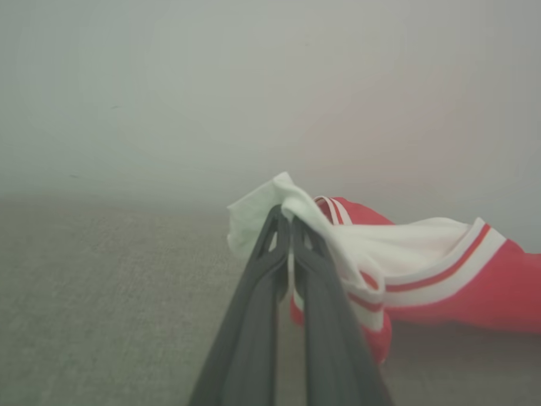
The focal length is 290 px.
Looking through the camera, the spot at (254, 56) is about 33.2 centimeters away.
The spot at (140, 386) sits 16.0 centimeters from the camera.
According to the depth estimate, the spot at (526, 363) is 20.3 centimeters from the camera.
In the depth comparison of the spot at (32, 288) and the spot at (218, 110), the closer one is the spot at (32, 288).
